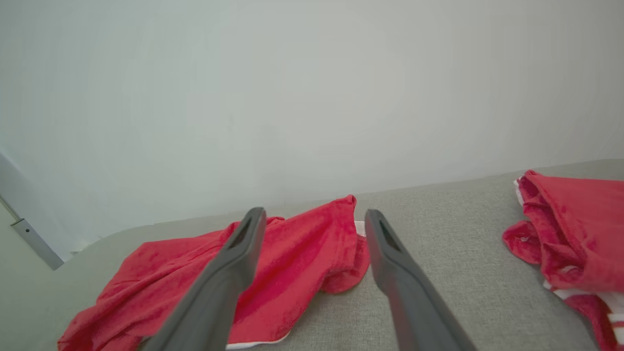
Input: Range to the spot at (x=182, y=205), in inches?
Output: Looks like 33in.
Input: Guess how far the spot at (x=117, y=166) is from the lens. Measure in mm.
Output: Estimated at 807mm.
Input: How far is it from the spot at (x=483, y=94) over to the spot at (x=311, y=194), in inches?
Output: Close to 18in.
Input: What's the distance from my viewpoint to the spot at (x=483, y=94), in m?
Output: About 0.51m from the camera.
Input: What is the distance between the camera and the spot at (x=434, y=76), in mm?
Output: Estimated at 511mm.
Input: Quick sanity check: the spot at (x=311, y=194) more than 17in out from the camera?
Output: Yes.
